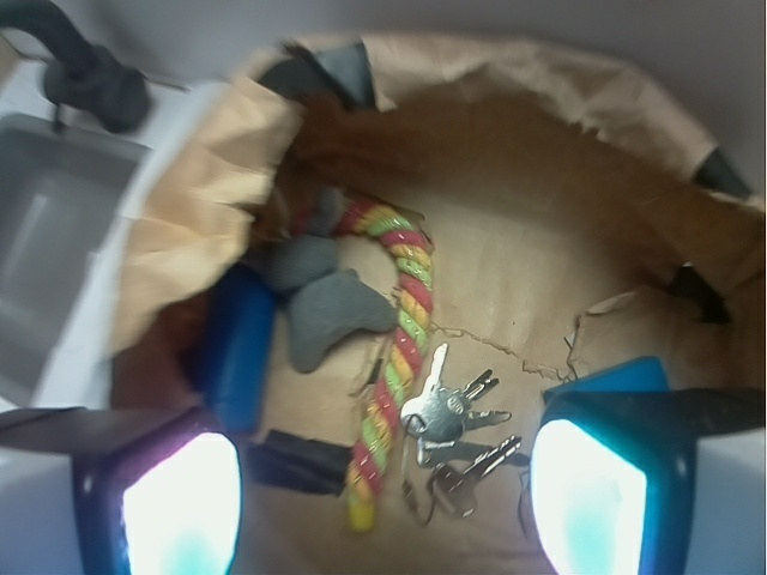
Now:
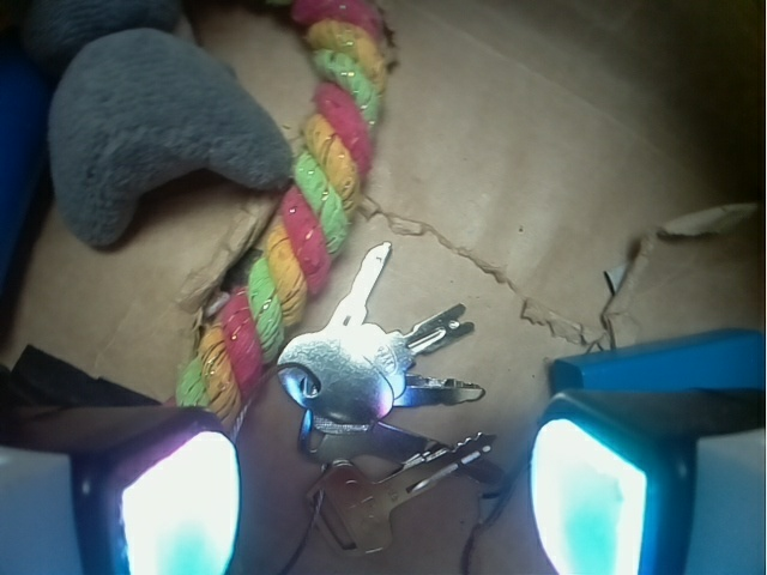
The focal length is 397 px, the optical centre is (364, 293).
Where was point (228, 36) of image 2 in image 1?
[345, 250]
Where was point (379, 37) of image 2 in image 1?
[426, 246]
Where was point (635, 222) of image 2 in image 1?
[576, 307]
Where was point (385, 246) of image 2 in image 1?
[444, 345]
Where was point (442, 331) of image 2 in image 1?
[482, 385]
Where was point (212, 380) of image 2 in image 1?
[379, 429]
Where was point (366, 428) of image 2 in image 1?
[452, 444]
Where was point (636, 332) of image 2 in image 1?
[587, 368]
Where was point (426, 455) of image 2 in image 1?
[486, 454]
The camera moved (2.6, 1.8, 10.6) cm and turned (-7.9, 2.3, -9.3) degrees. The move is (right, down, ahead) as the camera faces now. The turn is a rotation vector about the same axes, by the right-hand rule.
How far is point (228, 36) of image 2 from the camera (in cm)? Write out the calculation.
Match in image 1: (345, 250)
Lens distortion: too large to triangulate
Estimated depth ≈ 10.9 cm
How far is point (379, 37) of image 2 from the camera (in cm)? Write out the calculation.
Match in image 1: (426, 246)
Lens distortion: too large to triangulate
Estimated depth ≈ 9.9 cm
